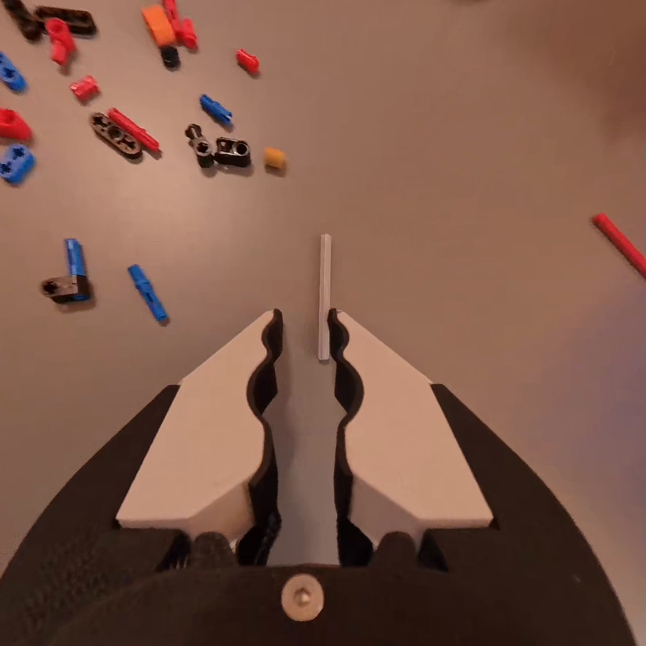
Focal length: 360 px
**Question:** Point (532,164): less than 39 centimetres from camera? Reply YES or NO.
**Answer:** YES

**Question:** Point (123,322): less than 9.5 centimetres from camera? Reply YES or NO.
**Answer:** NO

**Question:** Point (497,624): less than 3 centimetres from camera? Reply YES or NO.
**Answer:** NO

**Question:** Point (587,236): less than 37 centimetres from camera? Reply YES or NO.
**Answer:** YES

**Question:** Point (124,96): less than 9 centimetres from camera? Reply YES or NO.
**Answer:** NO

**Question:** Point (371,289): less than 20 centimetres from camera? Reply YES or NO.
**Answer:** YES

